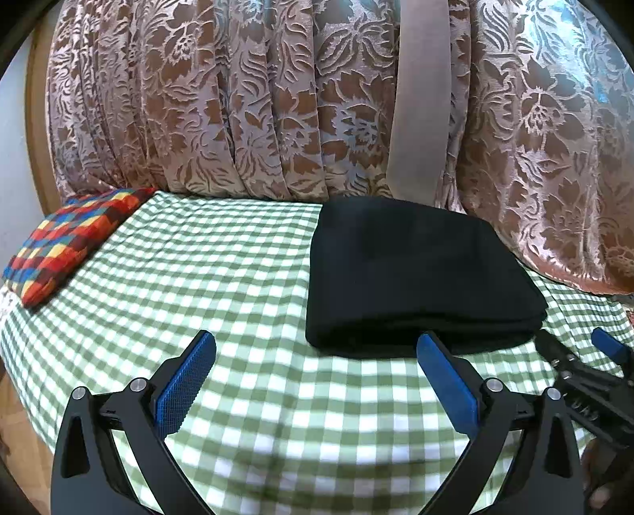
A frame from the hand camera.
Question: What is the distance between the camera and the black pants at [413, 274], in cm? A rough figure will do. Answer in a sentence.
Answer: From where the picture was taken, the black pants at [413, 274] is about 24 cm away.

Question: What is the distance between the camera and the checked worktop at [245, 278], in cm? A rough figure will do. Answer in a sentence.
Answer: From where the picture was taken, the checked worktop at [245, 278] is about 31 cm away.

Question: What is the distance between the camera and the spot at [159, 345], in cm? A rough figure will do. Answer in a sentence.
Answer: From where the picture was taken, the spot at [159, 345] is about 22 cm away.

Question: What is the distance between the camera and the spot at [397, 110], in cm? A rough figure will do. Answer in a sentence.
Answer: From where the picture was taken, the spot at [397, 110] is about 32 cm away.

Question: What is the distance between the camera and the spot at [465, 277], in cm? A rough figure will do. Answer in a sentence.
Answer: From where the picture was taken, the spot at [465, 277] is about 24 cm away.

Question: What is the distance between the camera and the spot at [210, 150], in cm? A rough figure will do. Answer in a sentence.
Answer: From where the picture was taken, the spot at [210, 150] is about 44 cm away.

